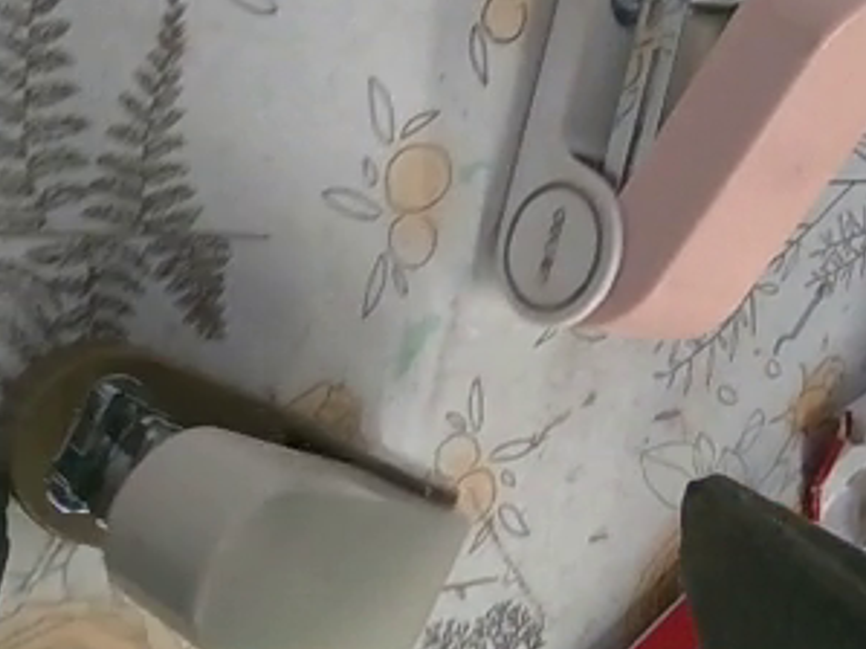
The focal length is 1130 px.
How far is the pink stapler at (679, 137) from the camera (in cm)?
17.4
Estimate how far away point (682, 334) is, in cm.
18.2
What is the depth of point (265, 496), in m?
0.12
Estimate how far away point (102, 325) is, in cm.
15.4
